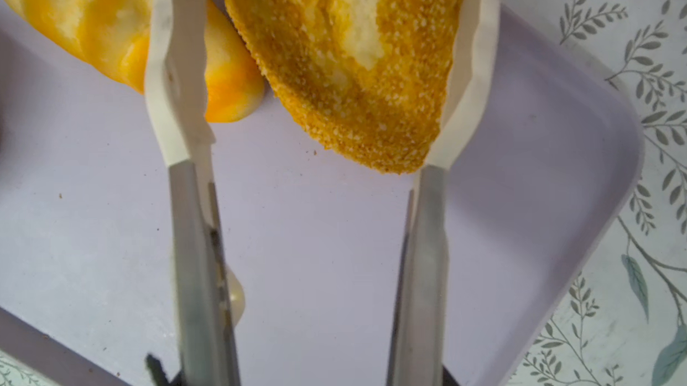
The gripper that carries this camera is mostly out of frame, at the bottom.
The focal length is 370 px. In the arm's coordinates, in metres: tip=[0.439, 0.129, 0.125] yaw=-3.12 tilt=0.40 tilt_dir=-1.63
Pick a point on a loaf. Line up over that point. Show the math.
Loaf: at (322, 88)
Going straight down, the gripper lands at: (304, 258)
Error right in the image ≈ 0.007 m
Error up in the image ≈ 0.076 m
Image right, in the arm's axes = (cos(yaw), sin(yaw)) = (cos(-3.12), sin(-3.12)) = (-1.000, -0.022)
Image up, in the arm's axes = (-sin(yaw), cos(yaw)) = (0.022, -1.000)
Move = error right × image right + error up × image up = 0.007 × (-1.000, -0.022) + 0.076 × (0.022, -1.000) = (-0.005, -0.076) m
Target = tip + move = (0.439, 0.129) + (-0.005, -0.076) = (0.434, 0.053) m
Distance to move = √((-0.005)² + (-0.076)²) = 0.076 m
Lined up already (within 0.02 m)? 0.076 ≥ 0.02, so no
